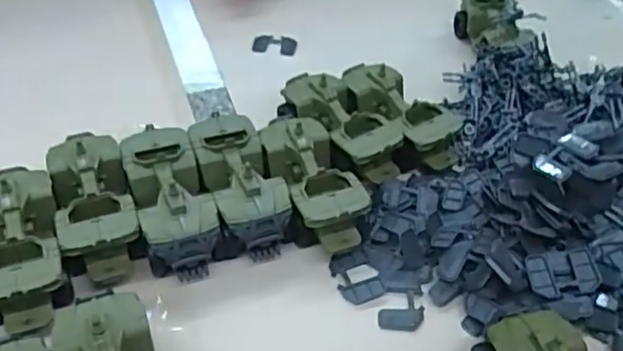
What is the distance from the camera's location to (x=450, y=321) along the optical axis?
0.614 metres

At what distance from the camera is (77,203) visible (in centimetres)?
61.2

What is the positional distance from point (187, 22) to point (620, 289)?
74.3cm

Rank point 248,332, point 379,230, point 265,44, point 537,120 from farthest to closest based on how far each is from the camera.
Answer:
point 265,44 → point 537,120 → point 379,230 → point 248,332

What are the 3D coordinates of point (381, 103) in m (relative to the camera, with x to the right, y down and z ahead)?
(0.092, -0.095, 0.791)

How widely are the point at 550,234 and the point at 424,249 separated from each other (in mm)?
130

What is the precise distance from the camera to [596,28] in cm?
104.1

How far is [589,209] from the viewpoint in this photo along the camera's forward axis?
0.679 meters

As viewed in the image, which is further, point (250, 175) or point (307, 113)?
point (307, 113)

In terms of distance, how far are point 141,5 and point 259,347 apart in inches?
26.42

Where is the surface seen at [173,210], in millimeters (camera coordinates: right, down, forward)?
(-140, 36, 609)

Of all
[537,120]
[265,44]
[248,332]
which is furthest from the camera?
[265,44]

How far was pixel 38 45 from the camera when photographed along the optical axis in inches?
40.82

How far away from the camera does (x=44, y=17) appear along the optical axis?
3.471 feet

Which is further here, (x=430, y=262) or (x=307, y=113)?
(x=307, y=113)

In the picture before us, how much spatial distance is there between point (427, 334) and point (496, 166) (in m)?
0.248

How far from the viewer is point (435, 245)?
657 mm

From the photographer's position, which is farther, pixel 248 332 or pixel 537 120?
pixel 537 120

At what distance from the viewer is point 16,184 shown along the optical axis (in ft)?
2.035

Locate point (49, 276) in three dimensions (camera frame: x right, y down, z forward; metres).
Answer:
(-0.243, 0.093, 0.558)

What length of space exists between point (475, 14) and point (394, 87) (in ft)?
0.859

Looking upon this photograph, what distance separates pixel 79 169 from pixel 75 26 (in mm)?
486

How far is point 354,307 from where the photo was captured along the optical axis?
2.046 ft
